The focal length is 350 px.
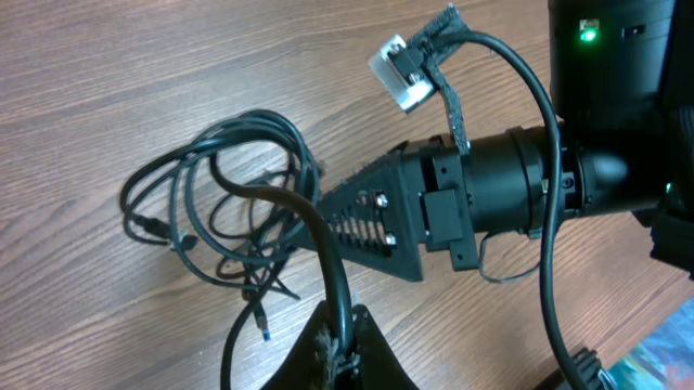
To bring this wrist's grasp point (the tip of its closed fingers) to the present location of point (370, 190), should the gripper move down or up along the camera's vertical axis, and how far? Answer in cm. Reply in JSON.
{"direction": "up", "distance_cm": 3.7}

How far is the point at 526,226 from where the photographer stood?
0.198 metres

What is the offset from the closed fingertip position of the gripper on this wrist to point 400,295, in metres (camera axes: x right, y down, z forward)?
(0.070, 0.098, 0.372)

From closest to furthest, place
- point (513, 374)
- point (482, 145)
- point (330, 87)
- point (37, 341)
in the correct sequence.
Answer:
point (482, 145), point (37, 341), point (330, 87), point (513, 374)

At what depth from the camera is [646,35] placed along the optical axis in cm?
14.2

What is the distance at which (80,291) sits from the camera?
1.157 ft

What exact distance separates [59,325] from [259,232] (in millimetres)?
212

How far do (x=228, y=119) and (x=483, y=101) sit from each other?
37.5 centimetres

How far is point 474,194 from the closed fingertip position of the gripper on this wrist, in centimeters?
12.3

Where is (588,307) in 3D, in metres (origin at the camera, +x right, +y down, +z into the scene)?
(0.395, 0.184, 0.575)

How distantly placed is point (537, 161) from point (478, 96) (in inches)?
15.43

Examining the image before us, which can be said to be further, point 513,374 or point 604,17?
point 513,374

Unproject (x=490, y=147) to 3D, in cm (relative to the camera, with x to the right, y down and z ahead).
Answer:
(7.9, -2.6, 19.4)

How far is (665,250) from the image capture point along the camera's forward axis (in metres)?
0.162

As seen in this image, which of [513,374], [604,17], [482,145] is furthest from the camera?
[513,374]

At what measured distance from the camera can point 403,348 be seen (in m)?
0.462

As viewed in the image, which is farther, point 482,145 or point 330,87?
point 330,87

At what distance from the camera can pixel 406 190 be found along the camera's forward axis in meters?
0.177

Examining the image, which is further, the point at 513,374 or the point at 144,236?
the point at 513,374

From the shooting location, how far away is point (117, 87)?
14.95 inches

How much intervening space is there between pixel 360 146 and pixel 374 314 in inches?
8.61

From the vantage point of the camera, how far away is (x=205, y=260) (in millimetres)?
393

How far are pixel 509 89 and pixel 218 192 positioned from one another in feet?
1.525

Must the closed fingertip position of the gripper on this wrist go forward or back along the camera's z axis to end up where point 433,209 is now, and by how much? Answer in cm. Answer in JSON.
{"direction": "forward", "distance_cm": 8.1}

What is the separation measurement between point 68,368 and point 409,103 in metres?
0.409

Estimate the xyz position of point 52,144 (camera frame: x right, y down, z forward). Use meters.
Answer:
(-0.302, -0.052, 0.356)

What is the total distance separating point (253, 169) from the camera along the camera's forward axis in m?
0.420
